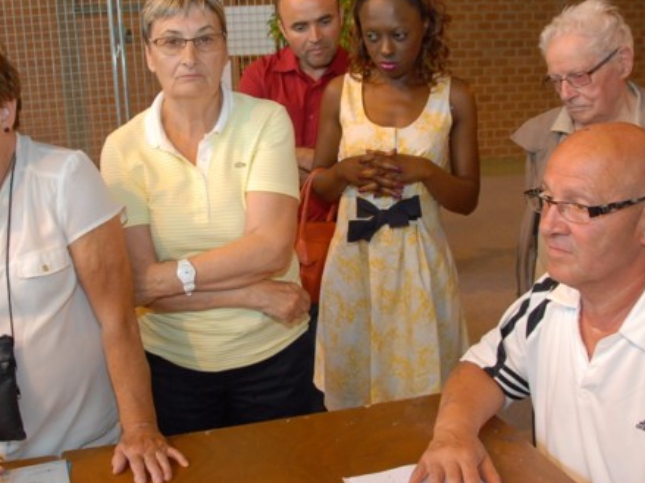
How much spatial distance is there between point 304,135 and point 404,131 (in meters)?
0.86

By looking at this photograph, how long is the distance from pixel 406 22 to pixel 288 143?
633 mm

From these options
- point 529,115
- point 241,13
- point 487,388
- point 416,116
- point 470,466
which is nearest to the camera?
point 470,466

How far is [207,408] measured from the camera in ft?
6.29

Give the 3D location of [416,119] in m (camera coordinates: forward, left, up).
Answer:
(2.30, -0.29, 0.38)

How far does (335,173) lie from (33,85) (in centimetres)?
523

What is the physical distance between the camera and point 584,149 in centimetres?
139

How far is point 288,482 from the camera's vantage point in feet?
4.50

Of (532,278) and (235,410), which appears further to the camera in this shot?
(532,278)

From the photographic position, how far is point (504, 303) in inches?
192

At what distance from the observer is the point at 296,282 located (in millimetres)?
1953

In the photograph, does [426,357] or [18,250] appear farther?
[426,357]

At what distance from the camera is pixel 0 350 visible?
4.92 ft

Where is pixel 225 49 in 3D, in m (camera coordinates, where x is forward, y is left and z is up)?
(1.82, 0.24, 0.48)

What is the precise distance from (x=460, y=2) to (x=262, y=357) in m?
7.88

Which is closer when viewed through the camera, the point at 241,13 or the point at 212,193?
the point at 212,193

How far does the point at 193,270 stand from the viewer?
174 cm

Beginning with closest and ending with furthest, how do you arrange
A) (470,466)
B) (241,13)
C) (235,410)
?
1. (470,466)
2. (235,410)
3. (241,13)

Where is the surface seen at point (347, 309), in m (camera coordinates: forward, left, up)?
(2.43, -0.08, -0.22)

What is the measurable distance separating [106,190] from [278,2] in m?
1.74

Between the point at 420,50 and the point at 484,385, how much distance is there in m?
1.14

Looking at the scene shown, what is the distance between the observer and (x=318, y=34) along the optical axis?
295 centimetres

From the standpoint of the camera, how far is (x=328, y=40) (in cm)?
298
